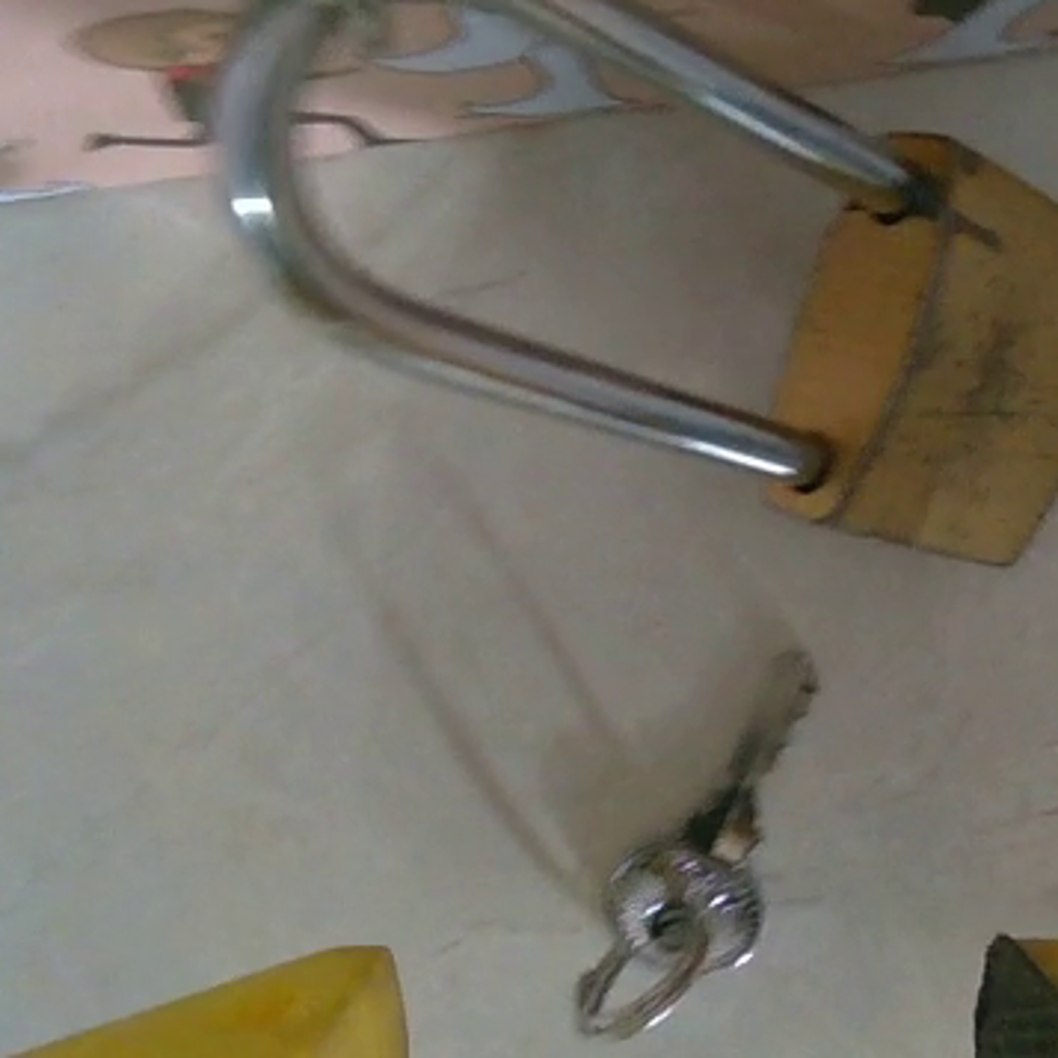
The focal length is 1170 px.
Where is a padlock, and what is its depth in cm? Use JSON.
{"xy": [943, 371], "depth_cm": 8.6}
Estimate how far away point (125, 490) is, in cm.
12.0
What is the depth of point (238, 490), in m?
0.118
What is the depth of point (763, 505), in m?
0.112
